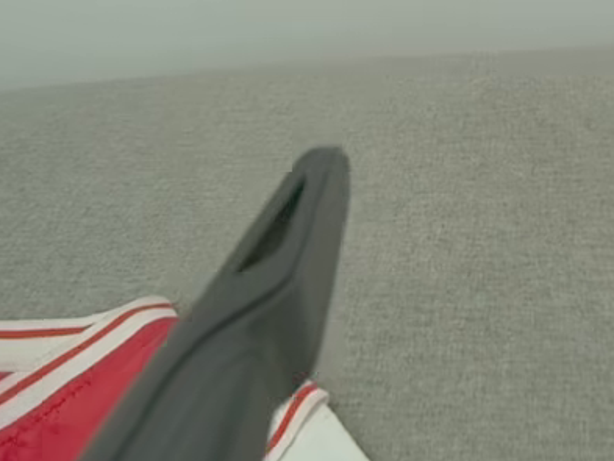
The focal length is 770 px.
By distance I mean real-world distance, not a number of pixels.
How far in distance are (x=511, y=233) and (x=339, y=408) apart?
10.1 cm

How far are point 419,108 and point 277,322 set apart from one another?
345 millimetres

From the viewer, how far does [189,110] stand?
48.1cm

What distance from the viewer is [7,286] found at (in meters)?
0.385

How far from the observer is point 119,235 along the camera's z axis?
1.281 ft

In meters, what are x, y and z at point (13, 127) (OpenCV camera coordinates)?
(-0.181, -0.067, 0.525)

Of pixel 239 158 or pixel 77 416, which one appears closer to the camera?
pixel 77 416

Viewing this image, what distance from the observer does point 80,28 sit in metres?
0.732

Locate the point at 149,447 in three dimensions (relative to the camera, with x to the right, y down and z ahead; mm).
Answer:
(-13, 18, 72)

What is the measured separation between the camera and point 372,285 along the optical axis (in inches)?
12.50

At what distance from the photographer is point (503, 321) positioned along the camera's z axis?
0.934ft

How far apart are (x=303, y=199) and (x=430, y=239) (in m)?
0.235

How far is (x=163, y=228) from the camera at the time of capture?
0.385 m

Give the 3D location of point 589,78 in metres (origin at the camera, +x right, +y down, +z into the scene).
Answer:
(0.155, -0.084, 0.401)

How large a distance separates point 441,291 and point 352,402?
56 mm

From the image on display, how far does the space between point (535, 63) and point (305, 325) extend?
38.7 cm

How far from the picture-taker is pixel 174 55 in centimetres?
72.2

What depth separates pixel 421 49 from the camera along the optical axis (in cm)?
64.8

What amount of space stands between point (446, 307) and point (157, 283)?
0.130 m
